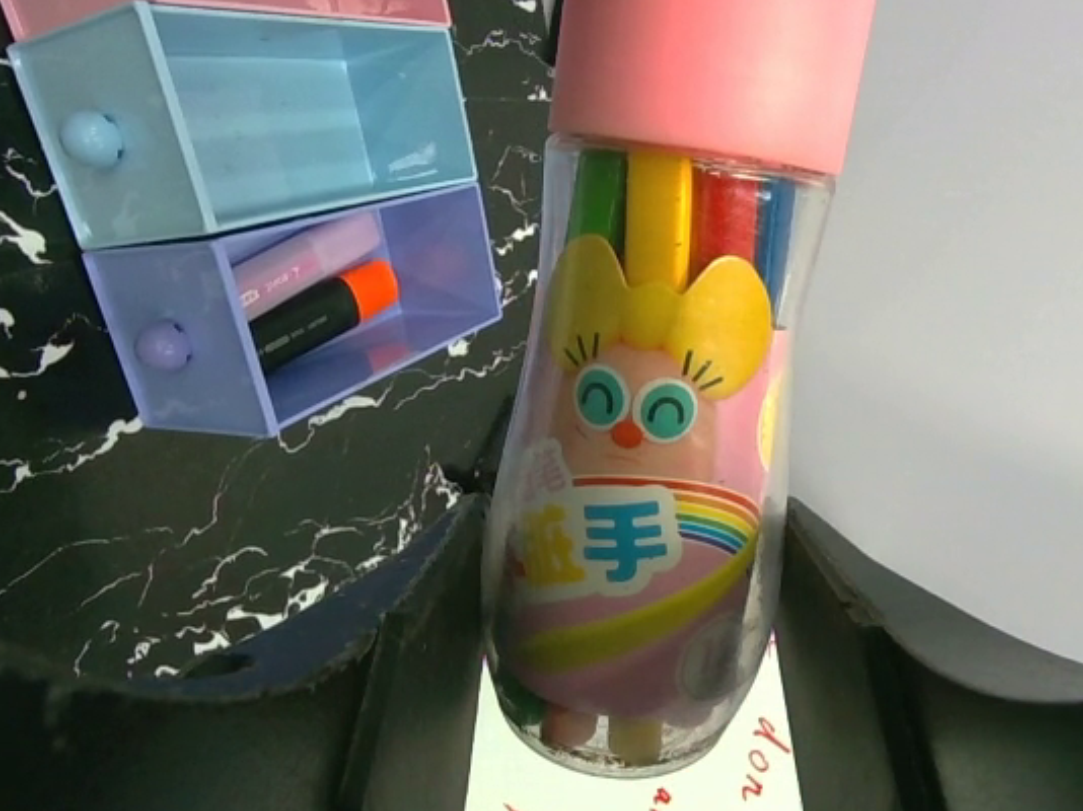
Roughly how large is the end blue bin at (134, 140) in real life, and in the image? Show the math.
Real size: about 18.1 cm
Opposite edges: (44, 144), (453, 61)
Apparent size = sqrt((453 - 44)^2 + (144 - 61)^2) = 417 px
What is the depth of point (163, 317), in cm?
29.8
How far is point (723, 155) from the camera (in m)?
0.10
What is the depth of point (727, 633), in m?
0.12
